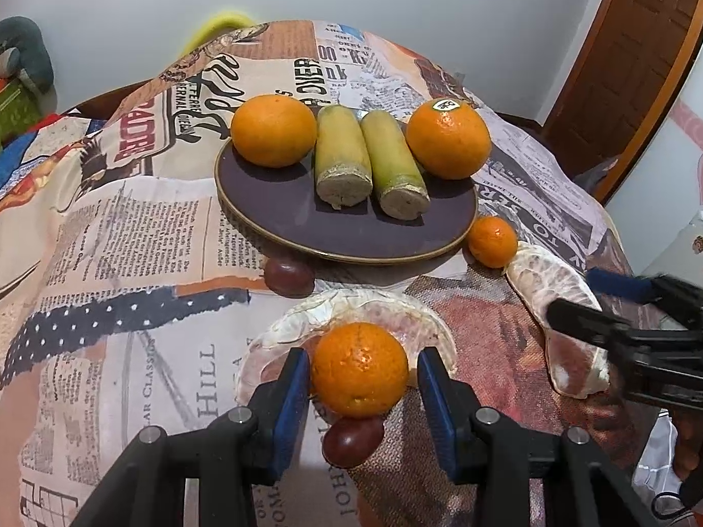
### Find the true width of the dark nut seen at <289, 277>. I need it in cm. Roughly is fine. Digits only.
3

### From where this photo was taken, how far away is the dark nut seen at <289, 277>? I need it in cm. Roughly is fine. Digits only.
16

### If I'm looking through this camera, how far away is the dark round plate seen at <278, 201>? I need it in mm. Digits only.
193

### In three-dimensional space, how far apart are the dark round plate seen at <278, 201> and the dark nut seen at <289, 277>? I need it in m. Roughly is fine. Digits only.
0.06

